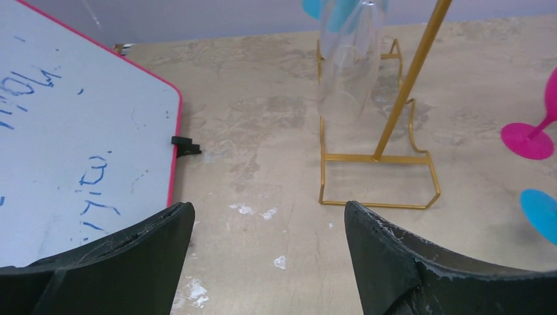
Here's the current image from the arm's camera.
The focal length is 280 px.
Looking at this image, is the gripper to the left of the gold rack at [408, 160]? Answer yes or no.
yes

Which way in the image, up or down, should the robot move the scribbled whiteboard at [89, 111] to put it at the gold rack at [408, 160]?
down

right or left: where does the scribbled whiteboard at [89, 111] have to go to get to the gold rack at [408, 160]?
right

